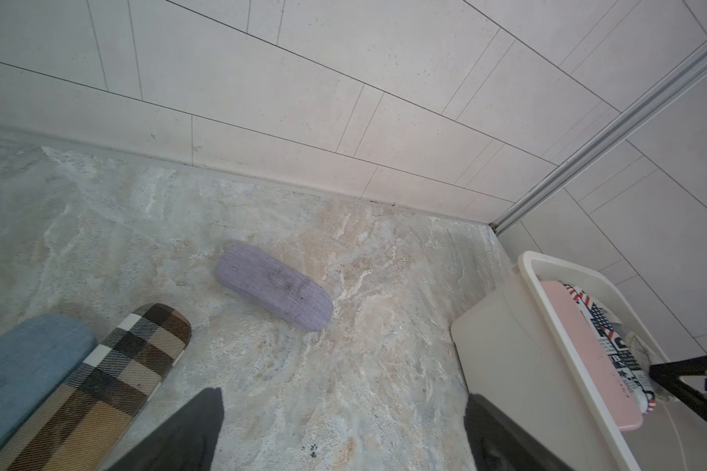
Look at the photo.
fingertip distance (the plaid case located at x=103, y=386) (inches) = 9.6
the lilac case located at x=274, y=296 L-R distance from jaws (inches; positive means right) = -3.5
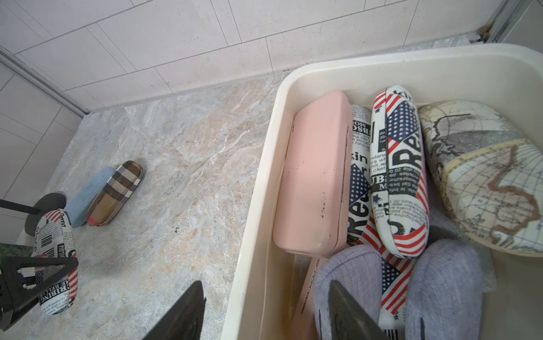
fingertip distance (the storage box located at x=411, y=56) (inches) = 9.9
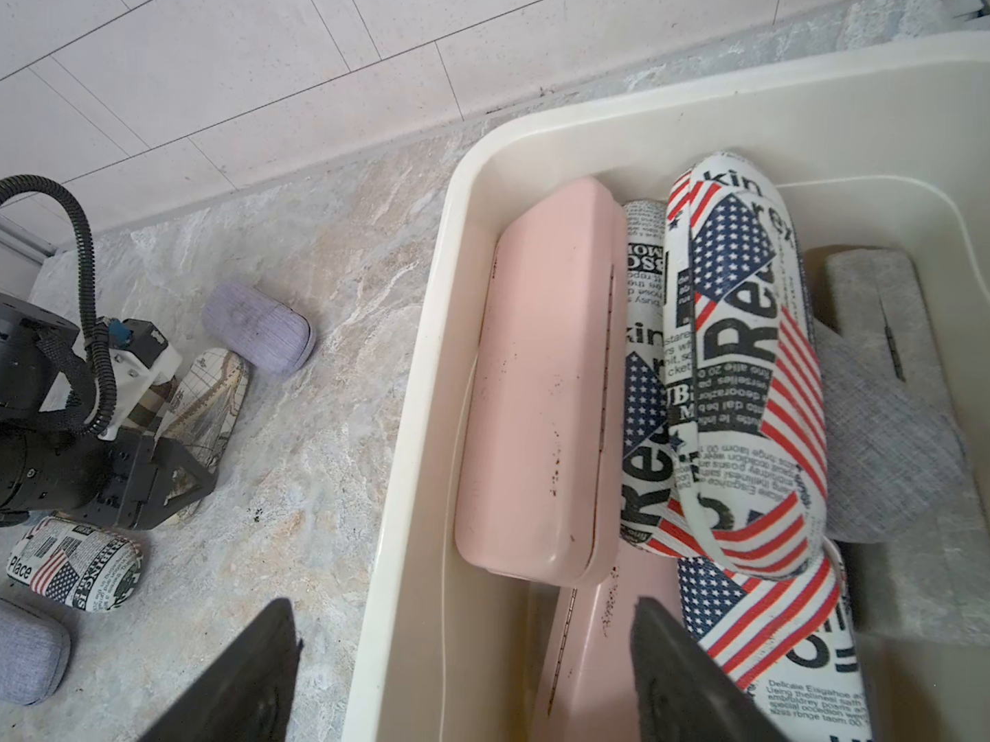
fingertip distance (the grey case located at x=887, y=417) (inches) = 6.9
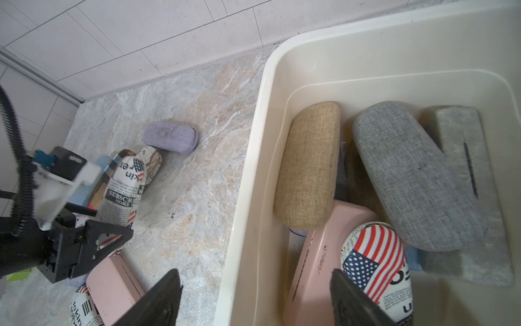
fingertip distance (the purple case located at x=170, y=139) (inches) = 15.6
